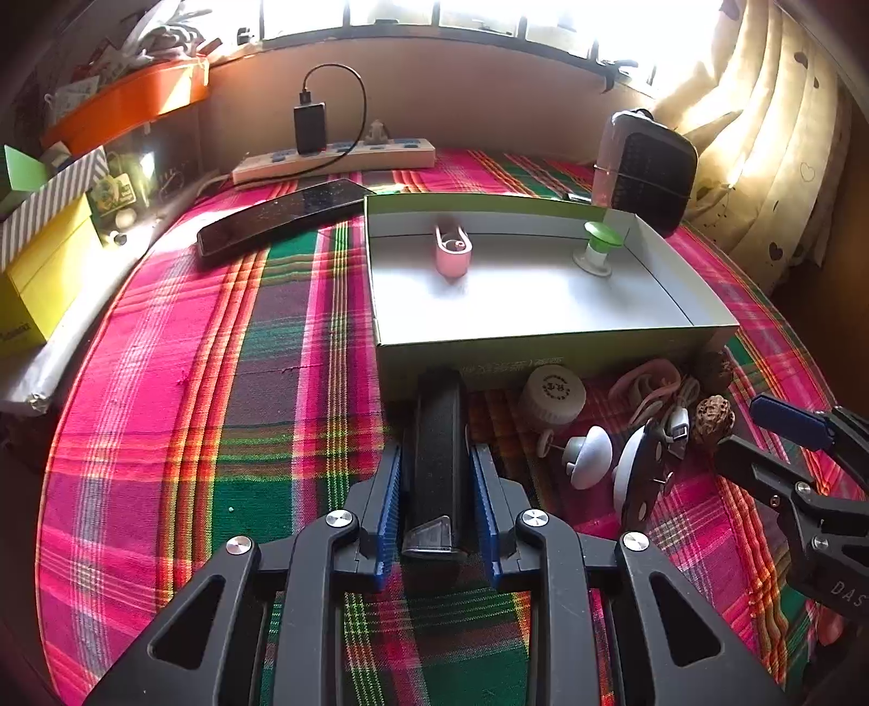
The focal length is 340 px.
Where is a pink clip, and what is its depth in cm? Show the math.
Location: (454, 249)
Edges: (435, 252), (471, 252)
Apparent size = 471 - 435 = 36 px
True size ≈ 2.1 cm
Depth = focal length · true size / apparent size = 340 · 2.1 / 36 = 19.8 cm
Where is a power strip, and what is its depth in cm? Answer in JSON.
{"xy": [408, 153], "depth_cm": 33.8}
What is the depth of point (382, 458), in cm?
10.6
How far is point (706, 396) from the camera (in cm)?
15.9
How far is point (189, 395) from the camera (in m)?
0.137
